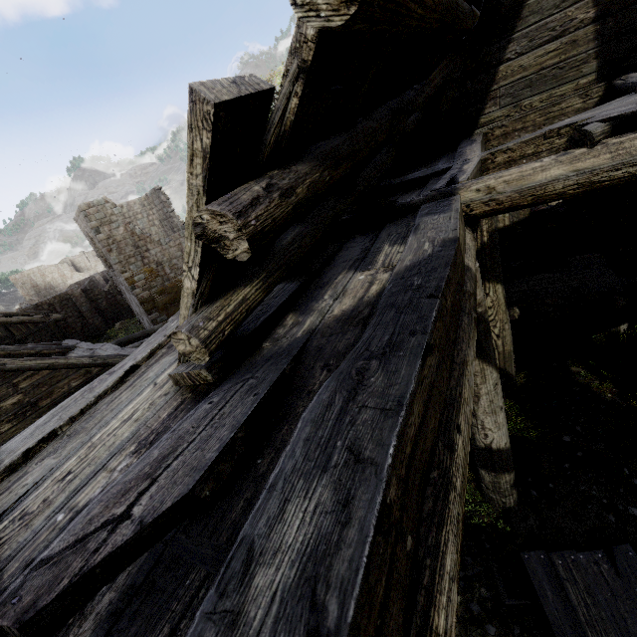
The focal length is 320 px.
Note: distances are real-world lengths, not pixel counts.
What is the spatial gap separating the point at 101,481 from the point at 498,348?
646cm

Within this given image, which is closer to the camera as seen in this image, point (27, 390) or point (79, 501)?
point (79, 501)

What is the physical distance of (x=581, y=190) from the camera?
9.36 ft

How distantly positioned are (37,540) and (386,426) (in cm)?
168

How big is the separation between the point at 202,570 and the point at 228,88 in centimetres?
162

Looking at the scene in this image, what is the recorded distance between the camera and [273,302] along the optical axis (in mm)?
2652

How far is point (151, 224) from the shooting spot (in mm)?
28109

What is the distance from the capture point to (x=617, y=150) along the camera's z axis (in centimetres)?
264

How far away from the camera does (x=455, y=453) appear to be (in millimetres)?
1453

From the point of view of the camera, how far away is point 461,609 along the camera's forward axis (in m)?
5.45

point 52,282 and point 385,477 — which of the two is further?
point 52,282

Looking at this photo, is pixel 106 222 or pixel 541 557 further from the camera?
pixel 106 222

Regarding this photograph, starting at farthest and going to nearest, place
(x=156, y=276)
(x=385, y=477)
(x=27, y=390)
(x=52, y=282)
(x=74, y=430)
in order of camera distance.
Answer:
(x=52, y=282)
(x=156, y=276)
(x=27, y=390)
(x=74, y=430)
(x=385, y=477)

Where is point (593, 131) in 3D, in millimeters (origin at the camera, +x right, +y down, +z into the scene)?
(2320, -1574, 2686)

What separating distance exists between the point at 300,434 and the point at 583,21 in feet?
26.4

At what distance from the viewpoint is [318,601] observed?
74cm

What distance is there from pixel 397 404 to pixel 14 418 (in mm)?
11212

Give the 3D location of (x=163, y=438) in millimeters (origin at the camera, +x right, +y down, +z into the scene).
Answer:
(-683, 529, 1405)

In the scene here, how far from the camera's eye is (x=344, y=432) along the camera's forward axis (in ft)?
3.68

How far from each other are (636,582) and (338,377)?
6169 mm

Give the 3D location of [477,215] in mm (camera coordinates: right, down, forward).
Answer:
(1653, -1073, 3316)

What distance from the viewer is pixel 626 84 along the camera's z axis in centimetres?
475

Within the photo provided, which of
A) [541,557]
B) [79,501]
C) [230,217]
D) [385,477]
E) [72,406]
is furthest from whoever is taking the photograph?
[541,557]
